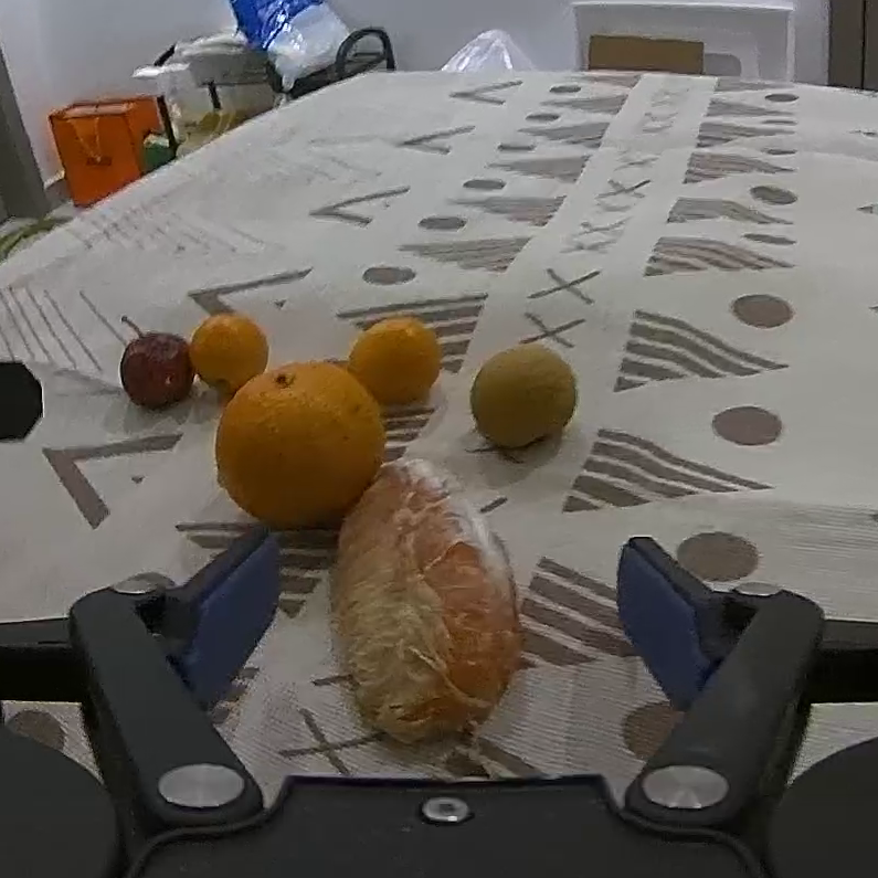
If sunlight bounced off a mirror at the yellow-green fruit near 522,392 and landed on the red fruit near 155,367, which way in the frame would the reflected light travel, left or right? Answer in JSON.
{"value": "left"}
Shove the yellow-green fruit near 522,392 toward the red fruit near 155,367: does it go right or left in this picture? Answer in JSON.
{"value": "left"}
